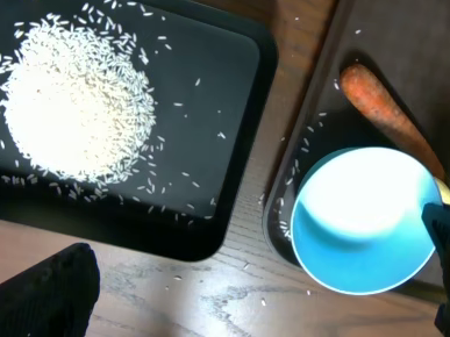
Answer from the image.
For the fingers to line up with the black tray at (222, 54), the hand should shift 4 centimetres to the left.
I need to move sideways to line up with the light blue bowl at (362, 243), and the move is 8 centimetres to the right.
In the gripper's forward direction, the gap from the tips to the black tray at (222, 54) measures 22 centimetres.
Moving straight along its axis, the tool tip reaches the level of the light blue bowl after 18 centimetres.
